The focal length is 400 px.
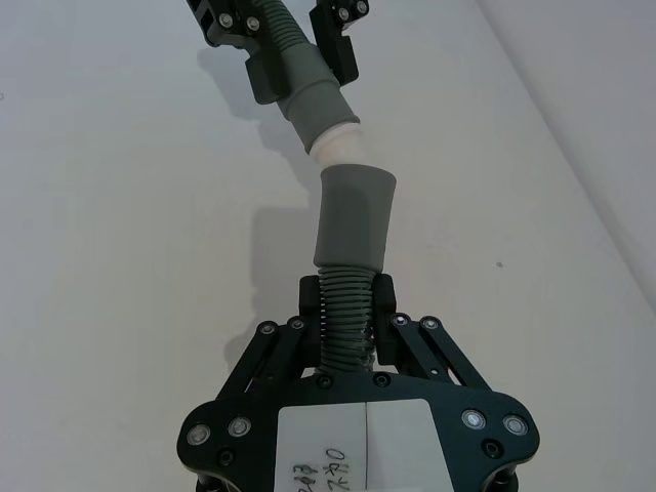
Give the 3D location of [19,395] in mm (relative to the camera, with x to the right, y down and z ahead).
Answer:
(-144, 69, 185)

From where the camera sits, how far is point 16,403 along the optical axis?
18.3cm

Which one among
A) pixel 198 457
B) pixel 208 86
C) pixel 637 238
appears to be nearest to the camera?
pixel 198 457

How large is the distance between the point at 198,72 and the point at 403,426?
0.957 ft

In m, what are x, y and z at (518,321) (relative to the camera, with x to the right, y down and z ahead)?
(0.152, 0.061, 0.324)

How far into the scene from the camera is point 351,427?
0.341 feet

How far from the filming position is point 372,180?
16.8cm

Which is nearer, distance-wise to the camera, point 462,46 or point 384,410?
point 384,410

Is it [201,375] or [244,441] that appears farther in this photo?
[201,375]

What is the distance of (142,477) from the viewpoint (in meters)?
0.185

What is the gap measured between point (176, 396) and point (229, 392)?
9.9 centimetres

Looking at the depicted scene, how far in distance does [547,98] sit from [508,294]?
1.010ft

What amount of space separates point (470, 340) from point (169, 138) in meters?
0.258

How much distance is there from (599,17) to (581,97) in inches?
3.29

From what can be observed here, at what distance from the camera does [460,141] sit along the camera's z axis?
0.415 meters

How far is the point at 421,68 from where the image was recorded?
44.3 cm

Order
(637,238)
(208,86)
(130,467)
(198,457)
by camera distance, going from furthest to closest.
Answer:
(637,238), (208,86), (130,467), (198,457)

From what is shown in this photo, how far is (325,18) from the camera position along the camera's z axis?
0.620ft

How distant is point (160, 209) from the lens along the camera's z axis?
0.251 meters

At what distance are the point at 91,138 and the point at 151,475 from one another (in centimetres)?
20.1

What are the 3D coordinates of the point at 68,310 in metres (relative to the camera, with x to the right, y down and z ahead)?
(-0.137, 0.034, 0.209)

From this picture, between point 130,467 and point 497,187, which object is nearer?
point 130,467

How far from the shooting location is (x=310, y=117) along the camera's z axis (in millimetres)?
174
